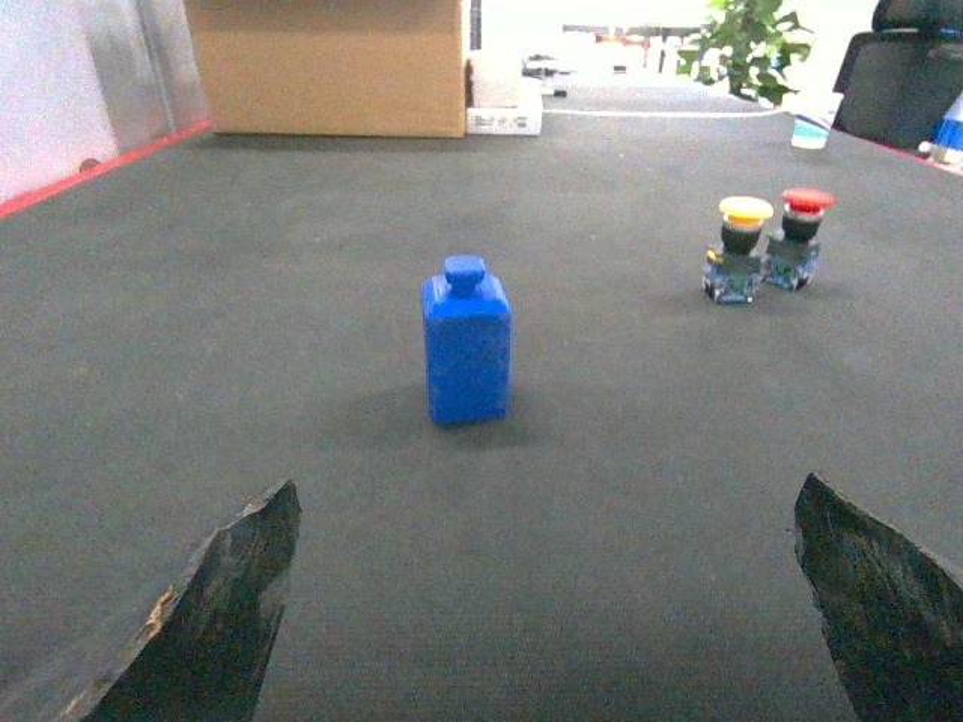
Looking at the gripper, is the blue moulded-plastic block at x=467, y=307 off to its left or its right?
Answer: left
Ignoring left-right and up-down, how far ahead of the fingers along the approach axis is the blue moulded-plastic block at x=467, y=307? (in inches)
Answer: 8.9
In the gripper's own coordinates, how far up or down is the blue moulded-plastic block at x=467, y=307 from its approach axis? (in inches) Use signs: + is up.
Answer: -2.6
